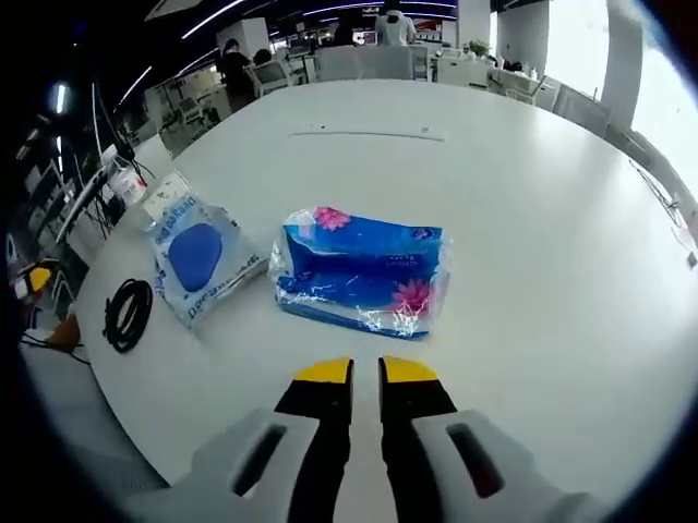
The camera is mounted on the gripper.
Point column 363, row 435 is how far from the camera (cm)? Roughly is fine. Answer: 12cm
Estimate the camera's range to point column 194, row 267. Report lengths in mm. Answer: 203mm
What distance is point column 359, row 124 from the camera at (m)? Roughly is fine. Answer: 0.40m
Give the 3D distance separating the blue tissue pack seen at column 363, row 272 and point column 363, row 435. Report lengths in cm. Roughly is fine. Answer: 12cm
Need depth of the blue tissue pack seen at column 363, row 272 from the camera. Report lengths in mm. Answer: 177mm
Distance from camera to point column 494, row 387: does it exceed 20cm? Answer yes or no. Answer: no
